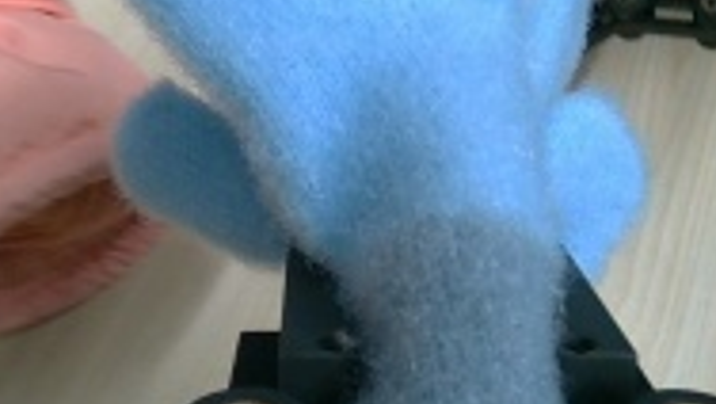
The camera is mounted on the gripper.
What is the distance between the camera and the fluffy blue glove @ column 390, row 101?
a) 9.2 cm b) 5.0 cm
a

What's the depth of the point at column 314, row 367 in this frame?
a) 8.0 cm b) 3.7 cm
a

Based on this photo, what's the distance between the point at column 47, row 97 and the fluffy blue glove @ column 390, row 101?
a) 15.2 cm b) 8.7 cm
b

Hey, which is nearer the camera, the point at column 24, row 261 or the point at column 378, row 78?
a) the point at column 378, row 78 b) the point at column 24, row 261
a

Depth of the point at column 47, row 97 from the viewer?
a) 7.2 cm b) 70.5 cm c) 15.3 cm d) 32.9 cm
c

